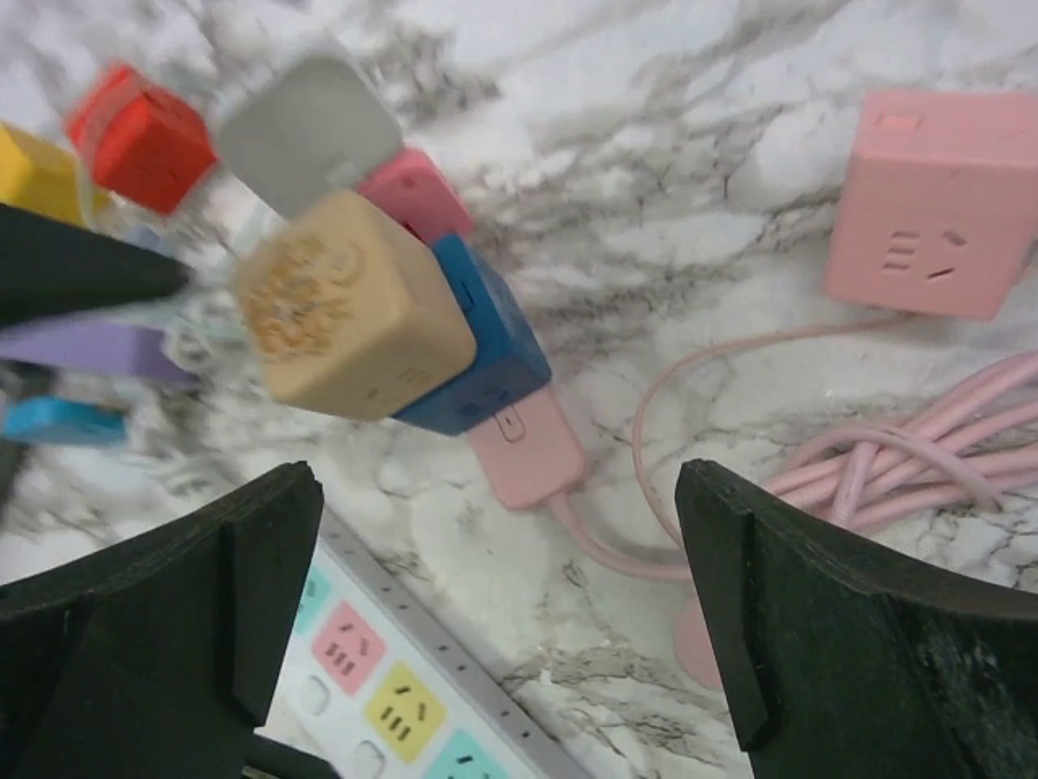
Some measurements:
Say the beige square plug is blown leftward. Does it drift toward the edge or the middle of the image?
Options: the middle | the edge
the edge
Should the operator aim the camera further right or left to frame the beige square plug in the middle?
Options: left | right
left
